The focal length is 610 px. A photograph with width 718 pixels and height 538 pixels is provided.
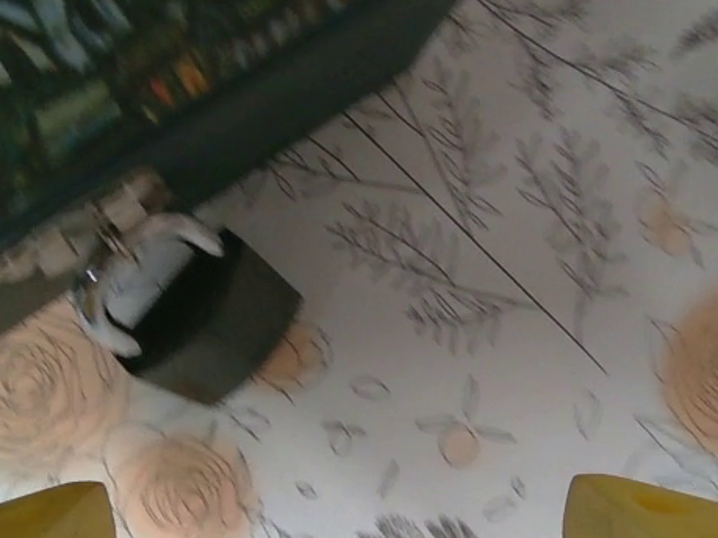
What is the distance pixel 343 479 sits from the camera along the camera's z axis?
14.0 centimetres

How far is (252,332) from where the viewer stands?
121 millimetres

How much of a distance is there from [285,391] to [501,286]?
0.189 ft

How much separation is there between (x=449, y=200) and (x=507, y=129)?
0.077 feet

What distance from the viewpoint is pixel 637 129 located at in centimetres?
15.9

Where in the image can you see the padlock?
(169,301)

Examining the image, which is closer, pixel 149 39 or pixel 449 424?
pixel 149 39

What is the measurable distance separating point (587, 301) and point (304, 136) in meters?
0.080

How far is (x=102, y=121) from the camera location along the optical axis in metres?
0.063

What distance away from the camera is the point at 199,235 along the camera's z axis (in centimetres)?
10.1

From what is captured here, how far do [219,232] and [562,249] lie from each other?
0.086 m

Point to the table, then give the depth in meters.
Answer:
(524, 376), 0.150 meters

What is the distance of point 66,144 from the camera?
6.2 centimetres

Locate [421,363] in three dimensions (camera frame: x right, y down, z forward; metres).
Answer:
(0.015, 0.022, 0.145)

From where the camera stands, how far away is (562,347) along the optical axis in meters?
0.152

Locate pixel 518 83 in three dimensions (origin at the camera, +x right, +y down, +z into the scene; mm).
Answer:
(39, -46, 153)

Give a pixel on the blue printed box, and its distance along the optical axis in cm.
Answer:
[10, 49], 6.1 cm

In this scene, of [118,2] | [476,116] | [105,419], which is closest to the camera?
[118,2]

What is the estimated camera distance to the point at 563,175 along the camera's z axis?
0.154m

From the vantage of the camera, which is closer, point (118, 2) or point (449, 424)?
point (118, 2)
